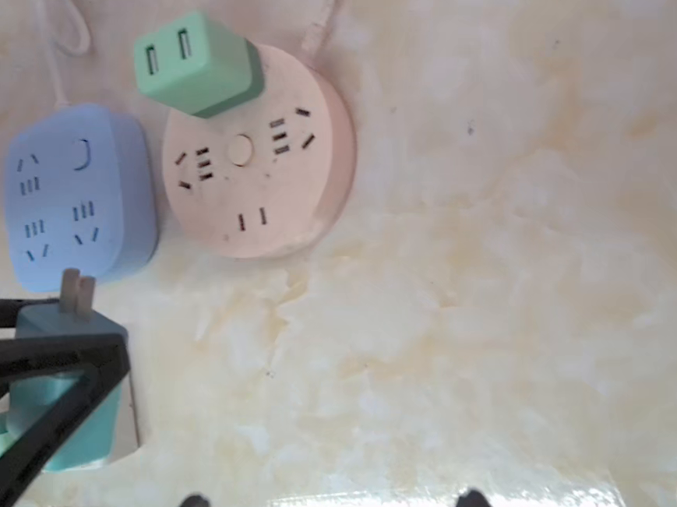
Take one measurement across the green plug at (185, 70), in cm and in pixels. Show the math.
True size ≈ 5.3 cm
Edge pixels: (140, 90), (250, 43)
Apparent size = sqrt((250 - 140)^2 + (90 - 43)^2) = 120 px
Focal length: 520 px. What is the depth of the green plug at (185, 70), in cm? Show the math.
Depth = focal length * true size / apparent size = 520 * 5.3 / 120 = 23.0 cm
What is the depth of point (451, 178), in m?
0.25
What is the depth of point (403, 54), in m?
0.26
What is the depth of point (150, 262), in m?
0.32
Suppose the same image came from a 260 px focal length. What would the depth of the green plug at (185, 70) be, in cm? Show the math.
Depth = focal length * true size / apparent size = 260 * 5.3 / 120 = 11.5 cm
